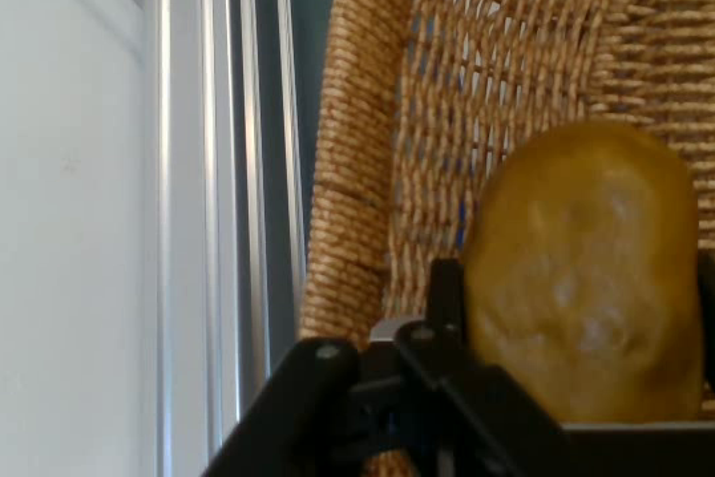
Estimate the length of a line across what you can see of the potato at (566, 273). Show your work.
Physical span ≈ 4.7 cm
Opposite edges: (465, 277), (697, 268)
Span in the image = √((697 − 465)² + (277 − 268)²) = 232 px
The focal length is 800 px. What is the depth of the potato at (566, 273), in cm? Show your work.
Depth = focal length × physical span / span in the image = 800 × 4.7 / 232 = 16.2 cm
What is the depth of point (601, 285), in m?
0.156
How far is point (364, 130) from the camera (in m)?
0.206
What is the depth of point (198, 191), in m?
0.367
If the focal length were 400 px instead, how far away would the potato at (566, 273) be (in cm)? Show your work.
Depth = focal length × physical span / span in the image = 400 × 4.7 / 232 = 8.1 cm
